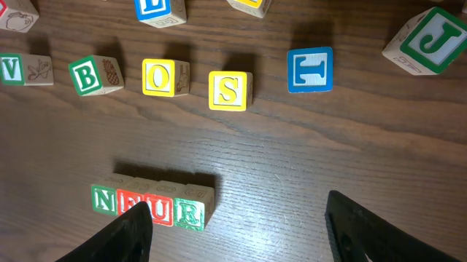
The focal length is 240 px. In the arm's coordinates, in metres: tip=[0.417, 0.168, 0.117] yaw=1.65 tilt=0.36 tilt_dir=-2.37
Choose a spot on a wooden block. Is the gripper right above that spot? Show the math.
Wooden block: at (230, 84)
Going straight down, the gripper lands at: (264, 148)
Offset right in the image ≈ -0.024 m
Offset up in the image ≈ 0.056 m
Image right, in the arm's axes = (cos(yaw), sin(yaw)) = (cos(1.65), sin(1.65)) = (-0.079, 0.997)
Image up, in the arm's axes = (-sin(yaw), cos(yaw)) = (-0.997, -0.079)
Move = offset right · image right + offset up · image up = -0.024 · (-0.079, 0.997) + 0.056 · (-0.997, -0.079) = (-0.054, -0.028) m
Goal = tip + move = (0.417, 0.168) + (-0.054, -0.028) = (0.363, 0.140) m
Distance to move = √((-0.054)² + (-0.028)²) = 0.061 m
Lined up (within 0.02 m)? 0.061 ≥ 0.02, so no
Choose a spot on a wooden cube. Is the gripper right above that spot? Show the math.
Wooden cube: at (18, 13)
Going straight down, the gripper lands at: (264, 148)
Offset right in the image ≈ -0.238 m
Offset up in the image ≈ 0.125 m
Image right, in the arm's axes = (cos(yaw), sin(yaw)) = (cos(1.65), sin(1.65)) = (-0.079, 0.997)
Image up, in the arm's axes = (-sin(yaw), cos(yaw)) = (-0.997, -0.079)
Move = offset right · image right + offset up · image up = -0.238 · (-0.079, 0.997) + 0.125 · (-0.997, -0.079) = (-0.106, -0.247) m
Goal = tip + move = (0.417, 0.168) + (-0.106, -0.247) = (0.311, -0.079) m
Distance to move = √((-0.106)² + (-0.247)²) = 0.269 m
Lined up (within 0.02 m)? 0.269 ≥ 0.02, so no
